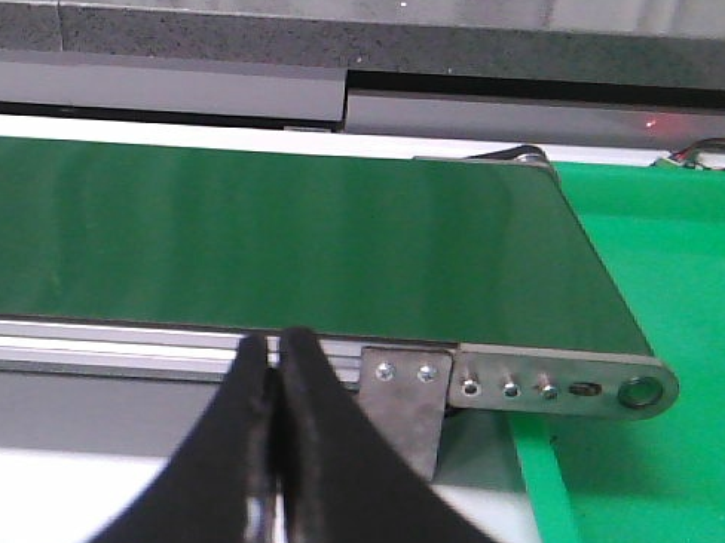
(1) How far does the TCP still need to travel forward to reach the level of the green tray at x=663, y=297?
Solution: 27.0 centimetres.
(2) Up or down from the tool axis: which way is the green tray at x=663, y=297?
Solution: Down.
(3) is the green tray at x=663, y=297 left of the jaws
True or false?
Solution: False.
